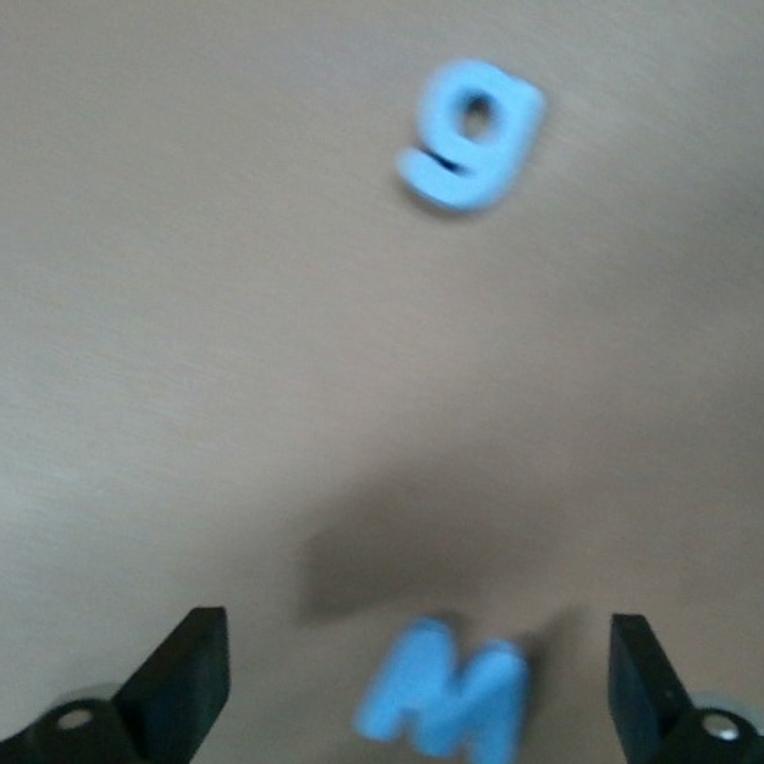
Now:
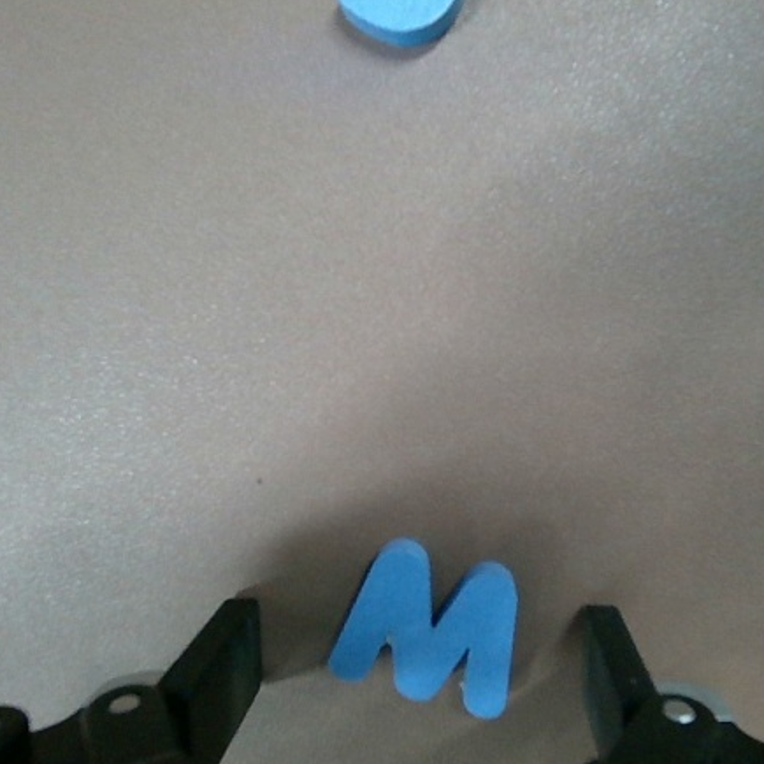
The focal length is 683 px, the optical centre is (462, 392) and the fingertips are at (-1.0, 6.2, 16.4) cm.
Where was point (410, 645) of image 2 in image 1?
[426, 708]
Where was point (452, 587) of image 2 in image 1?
[467, 660]
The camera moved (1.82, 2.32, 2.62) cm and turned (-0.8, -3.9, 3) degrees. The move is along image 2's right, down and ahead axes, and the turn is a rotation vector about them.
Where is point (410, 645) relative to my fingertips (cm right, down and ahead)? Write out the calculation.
Same point in image 1: (426, 708)
Lens distortion: small
Corrected for the turn = (426, 708) rotated by (0.8, 3.9, -3) degrees = (489, 697)
Parallax in x = 489 - 410 = 79 px
Pixels from centre = 489 - 462 = 27 px
Depth = (focal length * move right - pixels from centre * move ahead) / parallax = (683 * 1.82 - 27 * 2.62) / 79 = (1243.06 - 70.74) / 79 = 1172.32 / 79 = 14.8 cm
Right of the camera = (x - centre x) * depth / focal length = (410 - 462) * 14.8 / 683 = -1.1 cm
Down from the camera = (y - centre y) * depth / focal length = (645 - 392) * 14.8 / 683 = 5.5 cm
From the fingertips = (right, down, depth) - fingertips = (-1.1, 5.5, 14.8) - (-1.0, 6.2, 16.4) = (-0.1, -0.7, -1.6) cm
Between the fingers? yes
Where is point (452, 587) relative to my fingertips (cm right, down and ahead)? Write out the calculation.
Same point in image 1: (467, 660)
Lens distortion: small
Corrected for the turn = (467, 660) rotated by (0.8, 3.9, -3) degrees = (527, 648)
Parallax in x = 527 - 452 = 75 px
Pixels from centre = 527 - 462 = 65 px
Depth = (focal length * move right - pixels from centre * move ahead) / parallax = (683 * 1.82 - 65 * 2.62) / 75 = (1243.06 - 170.3) / 75 = 1072.76 / 75 = 14.3 cm
Right of the camera = (x - centre x) * depth / focal length = (452 - 462) * 14.3 / 683 = -0.2 cm
Down from the camera = (y - centre y) * depth / focal length = (587 - 392) * 14.3 / 683 = 4.1 cm
From the fingertips = (right, down, depth) - fingertips = (-0.2, 4.1, 14.3) - (-1.0, 6.2, 16.4) = (0.8, -2.1, -2.1) cm
Between the fingers? no
